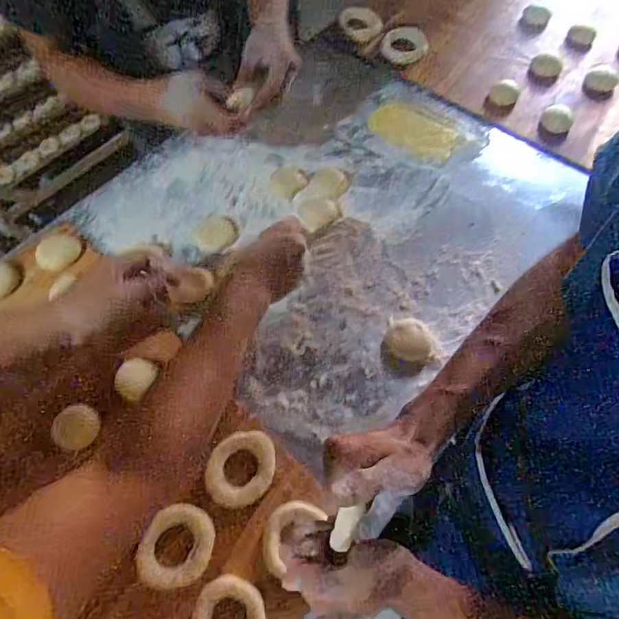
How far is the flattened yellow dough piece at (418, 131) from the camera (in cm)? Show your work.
Edge pixels: (371, 112), (451, 153)
Physical size ≈ 14.7 cm
Size in the image = √((451 − 371)² + (153 − 112)²) = 90 px
Focal length ≈ 460 px
Depth = focal length × physical size ÷ size in the image = 460 × 14.7 ÷ 90 = 75.1 cm
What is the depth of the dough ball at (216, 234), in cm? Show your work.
Edge pixels: (193, 234), (239, 234)
Physical size ≈ 6.4 cm
Size in the image = 239 − 193 = 46 px
Depth = focal length × physical size ÷ size in the image = 460 × 6.4 ÷ 46 = 64.0 cm
